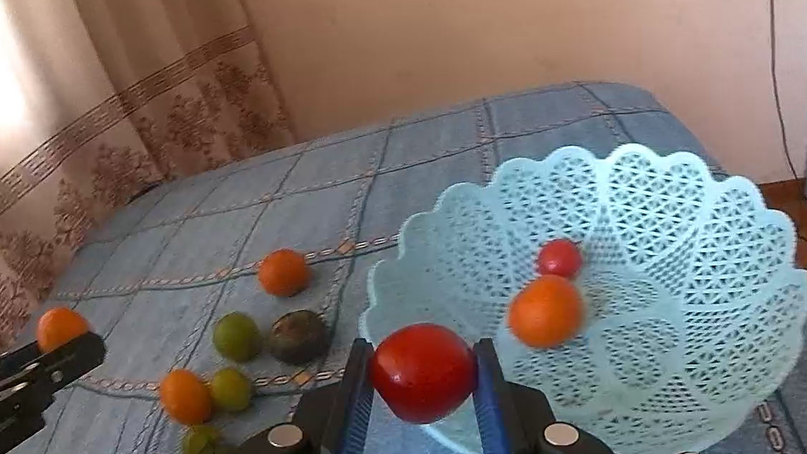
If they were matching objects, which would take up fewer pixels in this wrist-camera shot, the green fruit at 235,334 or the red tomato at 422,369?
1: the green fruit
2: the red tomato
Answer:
1
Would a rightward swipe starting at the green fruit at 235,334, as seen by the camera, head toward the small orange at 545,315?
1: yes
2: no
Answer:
1
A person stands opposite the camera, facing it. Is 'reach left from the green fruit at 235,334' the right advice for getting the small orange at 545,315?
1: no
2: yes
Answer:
2
